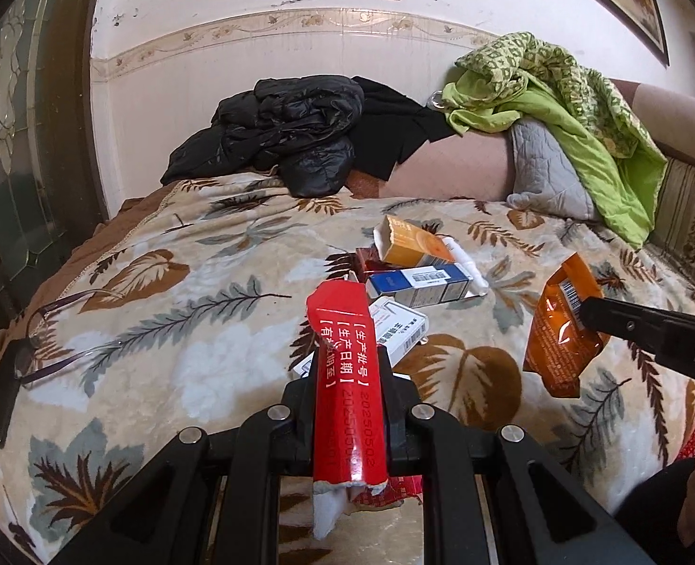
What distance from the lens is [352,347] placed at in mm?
85

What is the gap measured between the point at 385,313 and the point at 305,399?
0.168 m

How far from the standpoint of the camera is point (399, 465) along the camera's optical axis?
0.213 ft

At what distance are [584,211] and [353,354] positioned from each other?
803mm

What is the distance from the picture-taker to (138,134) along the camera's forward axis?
0.753 meters

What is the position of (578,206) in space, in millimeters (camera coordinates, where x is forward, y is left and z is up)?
(557, -591, 195)

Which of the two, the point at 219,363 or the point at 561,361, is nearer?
the point at 561,361

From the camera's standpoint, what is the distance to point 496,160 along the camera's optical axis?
68.6cm

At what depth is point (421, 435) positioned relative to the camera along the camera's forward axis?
7.2 cm

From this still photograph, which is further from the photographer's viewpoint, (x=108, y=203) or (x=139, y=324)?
(x=108, y=203)

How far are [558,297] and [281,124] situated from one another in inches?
25.70

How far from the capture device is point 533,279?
0.347m

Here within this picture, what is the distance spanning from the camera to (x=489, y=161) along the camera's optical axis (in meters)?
0.686

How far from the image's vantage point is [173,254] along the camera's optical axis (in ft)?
1.215

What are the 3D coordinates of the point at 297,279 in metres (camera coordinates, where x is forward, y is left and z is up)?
(0.327, 0.056, 0.003)

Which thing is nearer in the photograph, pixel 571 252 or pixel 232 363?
pixel 232 363

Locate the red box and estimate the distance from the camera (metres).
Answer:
[346,382], 0.077 metres

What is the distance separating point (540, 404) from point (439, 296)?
0.506ft
